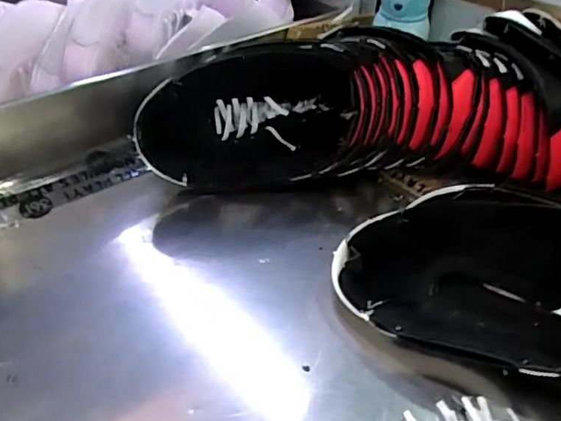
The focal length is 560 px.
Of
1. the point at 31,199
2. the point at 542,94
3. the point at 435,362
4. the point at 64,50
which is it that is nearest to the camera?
the point at 435,362

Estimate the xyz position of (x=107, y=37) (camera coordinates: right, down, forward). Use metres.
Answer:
(-0.240, -0.240, 0.759)

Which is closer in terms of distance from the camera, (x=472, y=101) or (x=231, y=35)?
(x=472, y=101)

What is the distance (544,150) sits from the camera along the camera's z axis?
1.854 ft

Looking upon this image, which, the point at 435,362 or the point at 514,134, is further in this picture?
the point at 514,134

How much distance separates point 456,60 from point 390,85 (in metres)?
0.11

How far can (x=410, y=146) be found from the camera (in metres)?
0.62

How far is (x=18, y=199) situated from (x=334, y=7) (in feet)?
1.74

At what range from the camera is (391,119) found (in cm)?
58.7

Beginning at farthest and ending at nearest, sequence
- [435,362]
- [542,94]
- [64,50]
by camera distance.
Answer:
[64,50]
[542,94]
[435,362]

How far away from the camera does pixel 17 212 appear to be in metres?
0.60

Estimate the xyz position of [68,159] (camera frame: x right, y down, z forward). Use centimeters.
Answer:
(-25.8, -6.2, 67.4)

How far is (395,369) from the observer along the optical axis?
0.48 m

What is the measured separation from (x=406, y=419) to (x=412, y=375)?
0.169 feet

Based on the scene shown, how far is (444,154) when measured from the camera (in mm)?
612

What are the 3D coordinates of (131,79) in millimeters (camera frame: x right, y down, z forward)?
(-177, -156, 654)

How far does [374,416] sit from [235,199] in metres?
0.31

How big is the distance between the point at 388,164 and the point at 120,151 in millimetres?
328

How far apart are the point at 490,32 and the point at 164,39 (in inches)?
16.74

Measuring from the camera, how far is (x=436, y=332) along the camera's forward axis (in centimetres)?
44.6

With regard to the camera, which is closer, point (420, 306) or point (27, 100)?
point (420, 306)

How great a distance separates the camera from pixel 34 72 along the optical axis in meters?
0.69

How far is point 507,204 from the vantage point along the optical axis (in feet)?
1.64
